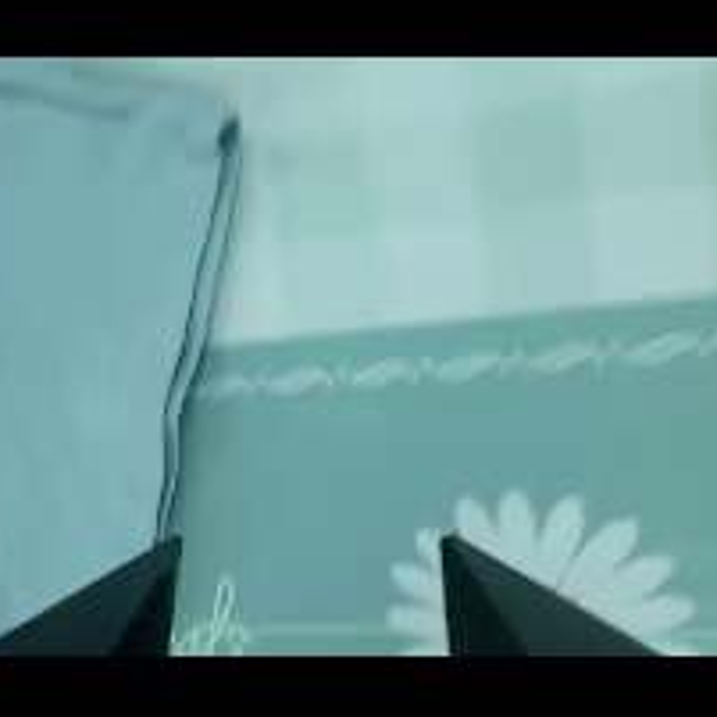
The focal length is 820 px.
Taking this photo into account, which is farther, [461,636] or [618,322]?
[618,322]

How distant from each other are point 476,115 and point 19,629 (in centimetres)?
25.5

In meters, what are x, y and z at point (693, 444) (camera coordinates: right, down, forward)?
(0.125, 0.032, 0.314)

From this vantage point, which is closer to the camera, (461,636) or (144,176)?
(461,636)

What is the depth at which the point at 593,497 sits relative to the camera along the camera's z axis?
1.065 feet

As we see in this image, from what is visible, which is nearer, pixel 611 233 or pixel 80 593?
pixel 80 593

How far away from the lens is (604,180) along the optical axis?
0.315 meters

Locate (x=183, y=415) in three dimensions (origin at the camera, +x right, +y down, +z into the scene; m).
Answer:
(-0.078, 0.026, 0.362)

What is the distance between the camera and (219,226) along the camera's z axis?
0.347 metres

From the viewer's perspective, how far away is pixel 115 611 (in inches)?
5.62

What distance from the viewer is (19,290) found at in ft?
1.217

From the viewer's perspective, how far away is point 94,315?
0.365 metres

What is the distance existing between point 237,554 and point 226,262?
131mm

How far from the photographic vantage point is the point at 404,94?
1.072ft

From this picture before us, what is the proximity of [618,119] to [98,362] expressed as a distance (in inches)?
9.36

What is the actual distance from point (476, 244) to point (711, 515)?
0.443 feet

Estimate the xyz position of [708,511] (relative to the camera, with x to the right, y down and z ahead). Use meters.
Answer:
(0.130, 0.058, 0.314)

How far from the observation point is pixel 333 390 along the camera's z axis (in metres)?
0.344

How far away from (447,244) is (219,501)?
0.493 feet

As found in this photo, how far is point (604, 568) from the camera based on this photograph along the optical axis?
323 mm
